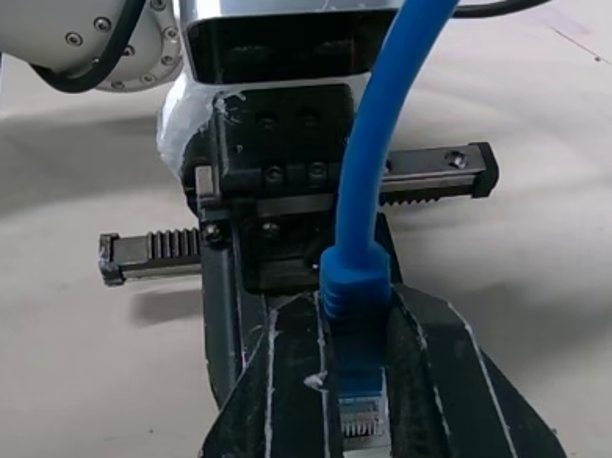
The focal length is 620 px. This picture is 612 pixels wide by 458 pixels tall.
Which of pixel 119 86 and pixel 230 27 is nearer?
pixel 230 27

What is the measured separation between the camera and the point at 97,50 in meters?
0.200

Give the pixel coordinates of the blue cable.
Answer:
(387,82)

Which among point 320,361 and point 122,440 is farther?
point 122,440

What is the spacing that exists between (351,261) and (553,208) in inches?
6.19

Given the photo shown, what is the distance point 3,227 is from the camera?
0.213 metres

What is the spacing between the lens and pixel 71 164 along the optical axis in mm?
244

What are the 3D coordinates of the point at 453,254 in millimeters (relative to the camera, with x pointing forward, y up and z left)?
(199, -8, -47)

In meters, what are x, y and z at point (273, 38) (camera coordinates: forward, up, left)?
(0.111, 0.034, 0.006)

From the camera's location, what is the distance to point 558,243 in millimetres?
203

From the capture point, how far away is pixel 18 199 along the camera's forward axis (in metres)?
0.226

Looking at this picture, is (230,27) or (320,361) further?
(230,27)

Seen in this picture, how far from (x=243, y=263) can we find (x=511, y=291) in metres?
0.089

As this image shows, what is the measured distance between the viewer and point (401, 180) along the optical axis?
6.15 inches

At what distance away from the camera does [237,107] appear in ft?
0.458

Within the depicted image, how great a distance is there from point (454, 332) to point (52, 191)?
192mm

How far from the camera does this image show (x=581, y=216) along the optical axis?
0.215 m

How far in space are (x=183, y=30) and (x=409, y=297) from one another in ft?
0.200
